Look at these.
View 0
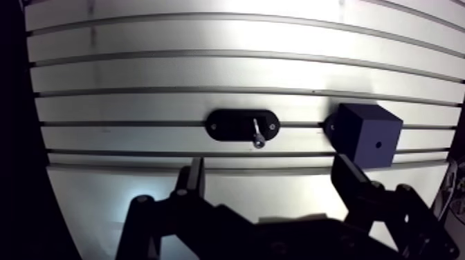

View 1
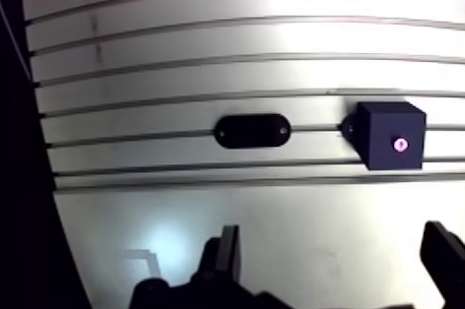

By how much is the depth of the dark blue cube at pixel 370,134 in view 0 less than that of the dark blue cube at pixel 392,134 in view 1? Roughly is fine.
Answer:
13 centimetres
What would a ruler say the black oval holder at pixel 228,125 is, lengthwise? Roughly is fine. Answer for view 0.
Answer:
~10 centimetres
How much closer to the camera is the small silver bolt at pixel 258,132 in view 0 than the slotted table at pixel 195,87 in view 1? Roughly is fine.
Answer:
15 centimetres
